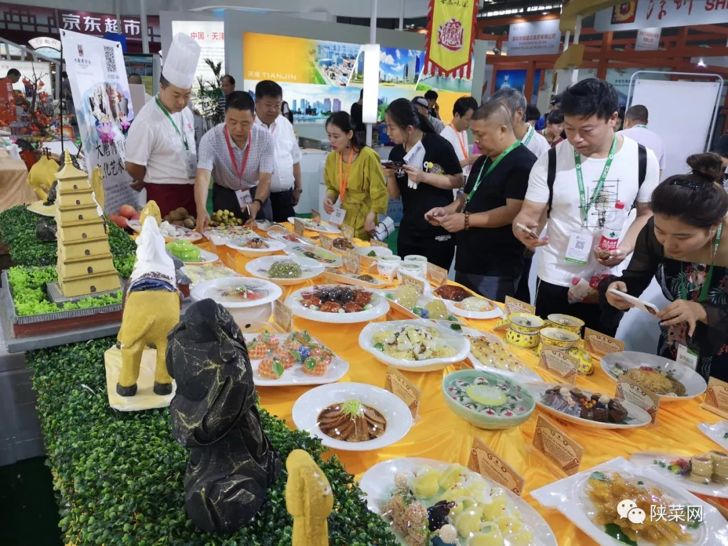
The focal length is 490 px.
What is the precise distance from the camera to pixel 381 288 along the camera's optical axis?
2486mm

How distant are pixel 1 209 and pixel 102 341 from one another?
8.95 ft

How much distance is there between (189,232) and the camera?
121 inches

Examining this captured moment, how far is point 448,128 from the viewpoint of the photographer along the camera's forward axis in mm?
5723

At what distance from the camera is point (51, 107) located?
6.06 metres

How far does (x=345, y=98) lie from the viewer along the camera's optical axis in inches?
380

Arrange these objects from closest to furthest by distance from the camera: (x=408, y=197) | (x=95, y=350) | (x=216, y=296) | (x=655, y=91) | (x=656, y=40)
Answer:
(x=95, y=350) → (x=216, y=296) → (x=408, y=197) → (x=655, y=91) → (x=656, y=40)

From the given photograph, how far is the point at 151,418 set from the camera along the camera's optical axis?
1240 millimetres

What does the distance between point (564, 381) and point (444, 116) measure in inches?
403

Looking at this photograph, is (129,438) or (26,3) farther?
(26,3)

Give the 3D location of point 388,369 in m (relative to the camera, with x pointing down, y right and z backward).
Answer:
(0.31, 0.08, -1.58)

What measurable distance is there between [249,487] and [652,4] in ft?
27.3

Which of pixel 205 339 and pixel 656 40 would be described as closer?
pixel 205 339

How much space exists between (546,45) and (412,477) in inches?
562

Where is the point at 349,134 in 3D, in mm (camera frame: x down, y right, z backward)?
(-977, -102, -3467)

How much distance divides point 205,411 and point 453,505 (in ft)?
1.87

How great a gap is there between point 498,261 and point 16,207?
2.99 metres

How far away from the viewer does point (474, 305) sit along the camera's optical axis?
7.41ft

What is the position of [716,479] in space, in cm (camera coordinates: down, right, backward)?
(52, 89, -125)

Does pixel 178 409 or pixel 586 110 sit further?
pixel 586 110

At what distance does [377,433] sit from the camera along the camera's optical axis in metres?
1.31

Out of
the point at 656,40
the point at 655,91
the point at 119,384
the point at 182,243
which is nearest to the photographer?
the point at 119,384

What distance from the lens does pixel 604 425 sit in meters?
1.42
